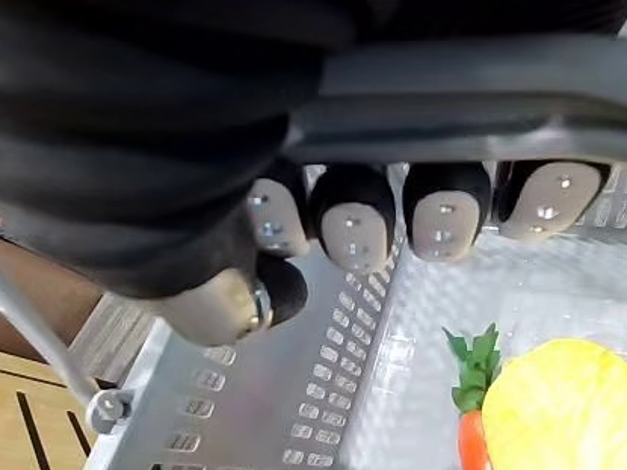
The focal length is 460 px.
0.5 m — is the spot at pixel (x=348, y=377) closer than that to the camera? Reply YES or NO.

YES

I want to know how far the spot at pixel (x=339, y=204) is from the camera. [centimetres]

8.9 cm

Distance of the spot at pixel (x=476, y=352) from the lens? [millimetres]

311 mm

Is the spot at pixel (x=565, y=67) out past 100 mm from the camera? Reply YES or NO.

NO

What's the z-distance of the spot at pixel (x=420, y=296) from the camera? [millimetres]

362 mm

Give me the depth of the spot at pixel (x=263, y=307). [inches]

4.0 in

